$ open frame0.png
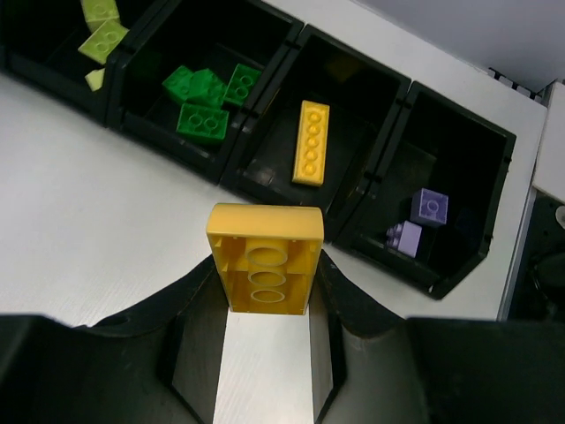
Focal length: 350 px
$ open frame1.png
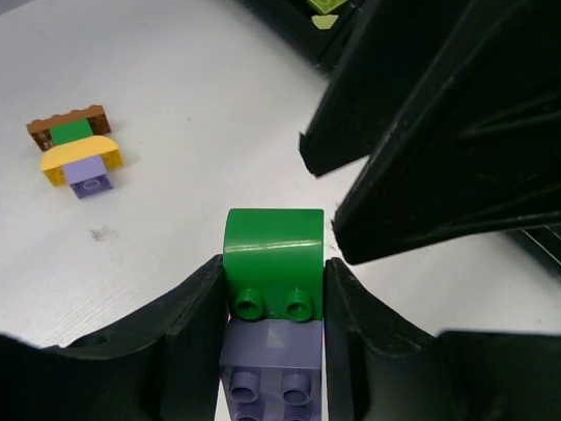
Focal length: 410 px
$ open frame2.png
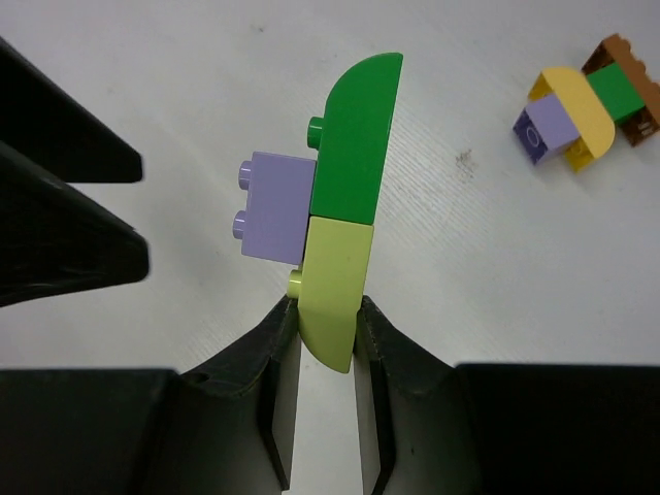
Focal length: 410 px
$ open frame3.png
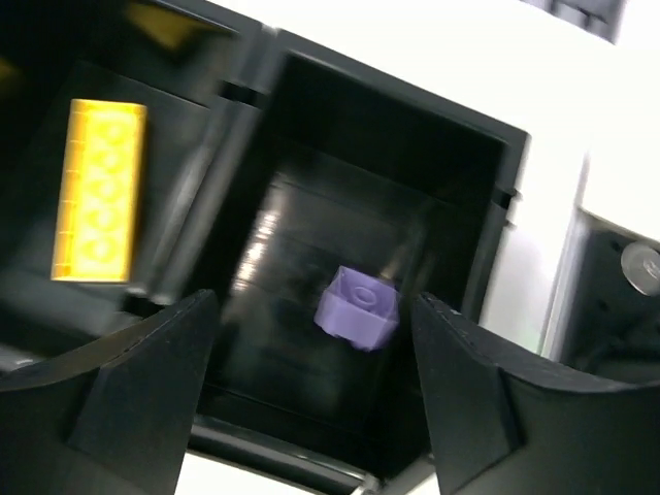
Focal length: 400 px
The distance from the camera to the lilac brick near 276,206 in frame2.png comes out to 12 cm.
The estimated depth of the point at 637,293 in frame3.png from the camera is 24 cm.
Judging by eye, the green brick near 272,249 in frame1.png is 12 cm from the camera.
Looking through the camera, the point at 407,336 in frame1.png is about 8 cm away.
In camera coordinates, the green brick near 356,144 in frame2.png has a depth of 11 cm.
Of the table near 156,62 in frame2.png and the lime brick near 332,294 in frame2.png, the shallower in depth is the lime brick.
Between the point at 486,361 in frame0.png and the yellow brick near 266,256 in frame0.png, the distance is 7 cm.
